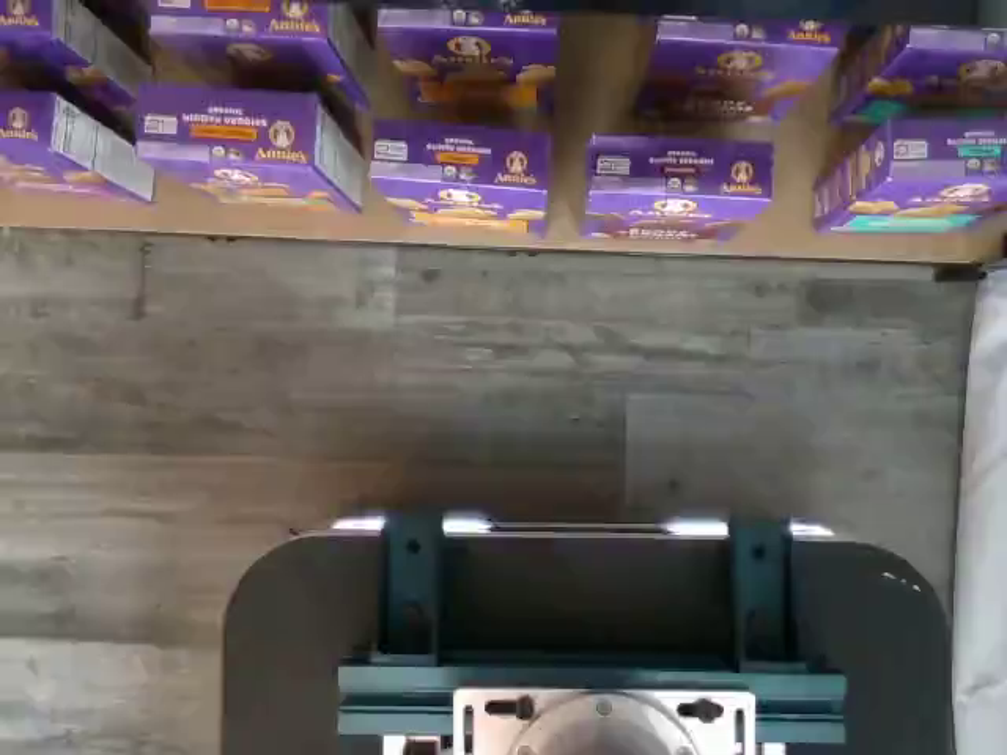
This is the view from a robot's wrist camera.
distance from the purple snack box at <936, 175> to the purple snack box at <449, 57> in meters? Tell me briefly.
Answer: Approximately 0.396m.
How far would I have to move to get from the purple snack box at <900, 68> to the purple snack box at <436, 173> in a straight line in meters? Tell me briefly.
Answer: Roughly 0.389m in a straight line.
